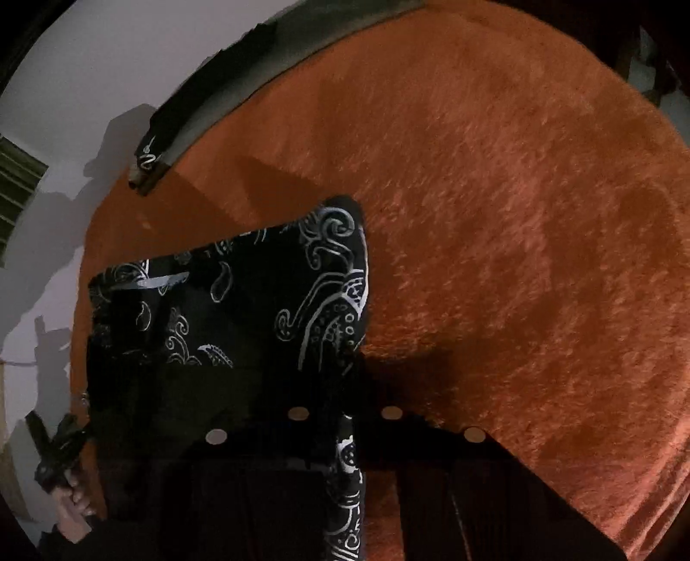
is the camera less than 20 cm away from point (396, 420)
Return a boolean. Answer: True
